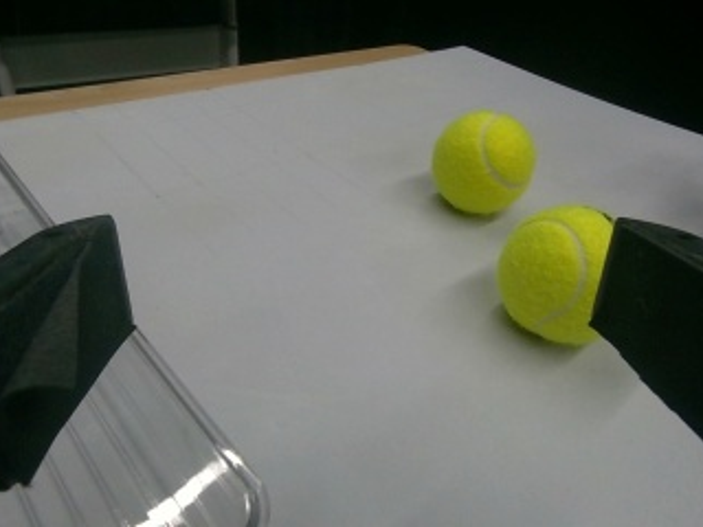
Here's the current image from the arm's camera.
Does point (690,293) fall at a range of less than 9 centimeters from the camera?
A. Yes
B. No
A
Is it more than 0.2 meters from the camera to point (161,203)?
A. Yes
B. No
A
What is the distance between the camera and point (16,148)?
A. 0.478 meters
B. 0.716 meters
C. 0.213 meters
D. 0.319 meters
D
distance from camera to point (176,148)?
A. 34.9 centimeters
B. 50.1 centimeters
A
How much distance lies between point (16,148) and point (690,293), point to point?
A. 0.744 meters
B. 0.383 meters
B
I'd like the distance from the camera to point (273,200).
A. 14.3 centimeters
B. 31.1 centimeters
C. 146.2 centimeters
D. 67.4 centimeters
B
